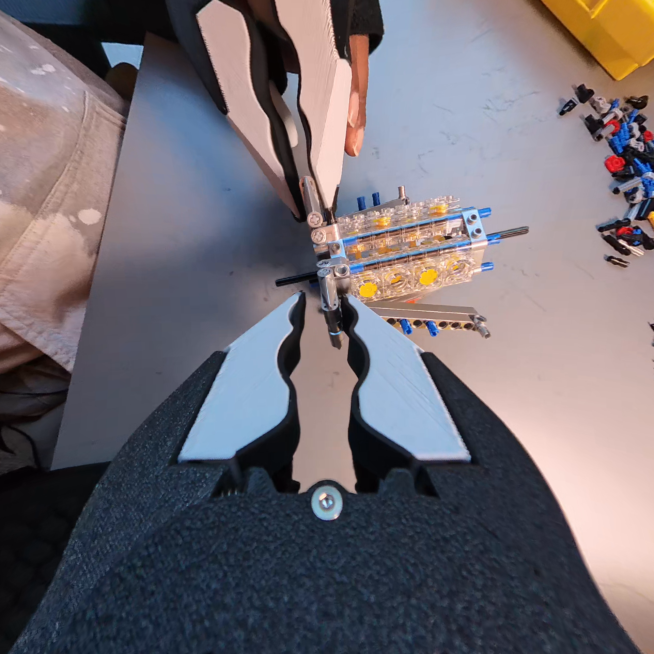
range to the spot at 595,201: 24.4 centimeters
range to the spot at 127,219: 21.9 centimeters
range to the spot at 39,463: 24.2 centimeters
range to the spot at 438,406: 7.6 centimeters
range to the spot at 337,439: 20.4 centimeters
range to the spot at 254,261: 22.0 centimeters
